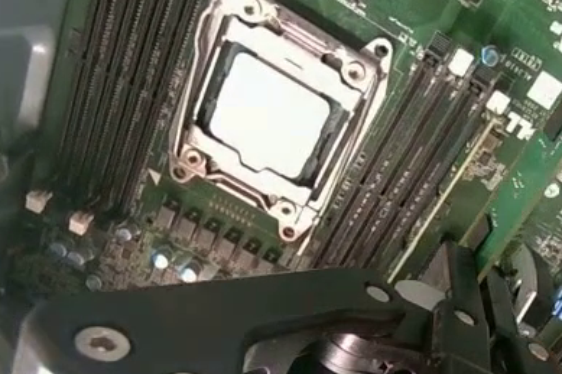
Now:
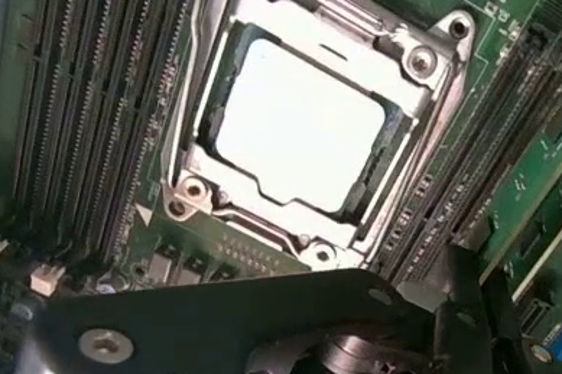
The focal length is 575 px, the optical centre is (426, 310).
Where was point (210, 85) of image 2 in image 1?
[206, 83]
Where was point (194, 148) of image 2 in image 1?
[193, 128]
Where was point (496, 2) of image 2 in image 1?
[407, 32]
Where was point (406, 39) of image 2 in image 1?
[344, 56]
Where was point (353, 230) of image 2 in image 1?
[308, 192]
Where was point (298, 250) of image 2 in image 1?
[268, 206]
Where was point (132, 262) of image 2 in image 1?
[144, 213]
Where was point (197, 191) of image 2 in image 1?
[195, 160]
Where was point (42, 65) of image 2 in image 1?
[86, 65]
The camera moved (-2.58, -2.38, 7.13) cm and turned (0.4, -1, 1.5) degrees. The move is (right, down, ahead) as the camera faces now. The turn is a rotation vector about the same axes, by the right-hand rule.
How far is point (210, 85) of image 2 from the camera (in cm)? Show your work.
In image 1: (206, 83)
Lens distortion: small
Without the rotation = (206, 83) rotated by (-0.4, 1, -1.5) degrees = (212, 95)
Shift in y = 95 − 85 = 10 px
Pixels from centre = 95 − 310 = -215 px
Depth = (focal length × move down − pixels from centre × move ahead) ÷ shift = (575 × (-2.38) − (-215) × 7.13) ÷ 10 = (-1368.5 − (-1532.95)) ÷ 10 = 164.45 ÷ 10 = 16.4 cm
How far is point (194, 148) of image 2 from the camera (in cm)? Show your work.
In image 1: (193, 128)
Lens distortion: small
Without the rotation = (193, 128) rotated by (-0.4, 1, -1.5) degrees = (201, 140)
Shift in y = 140 − 148 = -8 px, too small to triangulate
Depth by eye ≈ 17.6 cm
